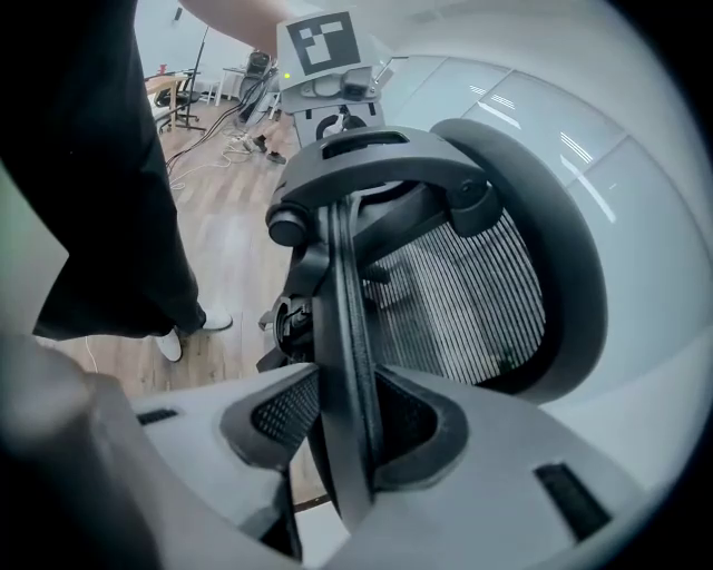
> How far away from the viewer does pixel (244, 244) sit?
Roughly 113.7 centimeters.
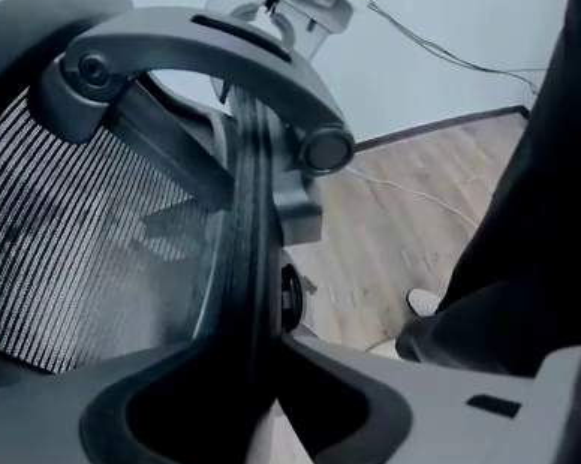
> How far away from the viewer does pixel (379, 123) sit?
Roughly 149.5 centimeters.
